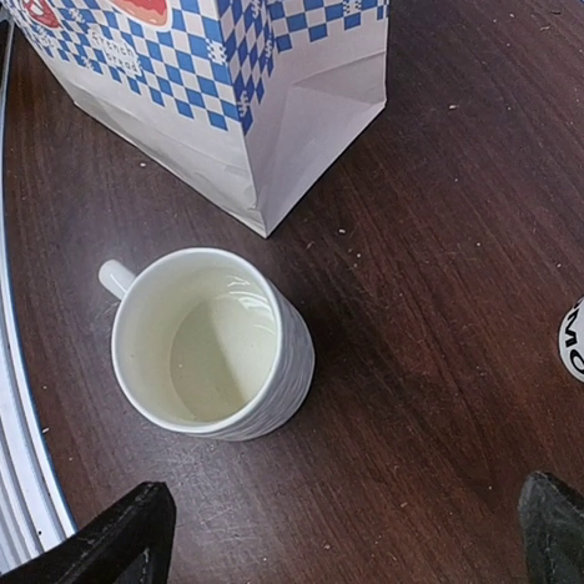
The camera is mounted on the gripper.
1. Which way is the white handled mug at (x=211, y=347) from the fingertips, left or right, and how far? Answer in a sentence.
Measured left/right from the fingertips, the white handled mug at (x=211, y=347) sits 0.09 m to the left.
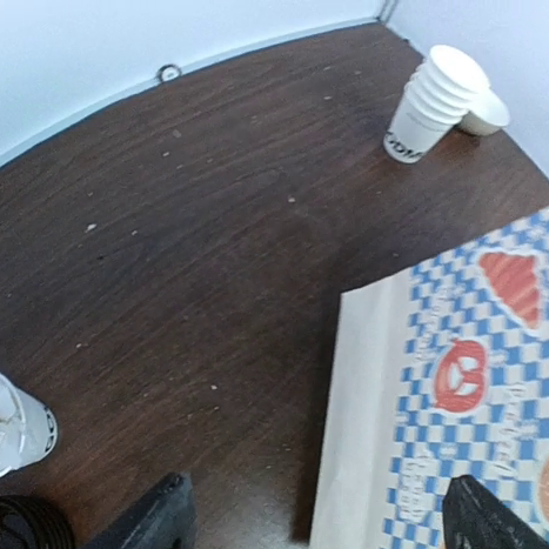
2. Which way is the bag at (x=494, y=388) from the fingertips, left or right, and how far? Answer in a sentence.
Measured left/right from the fingertips, the bag at (x=494, y=388) sits 0.10 m to the right.
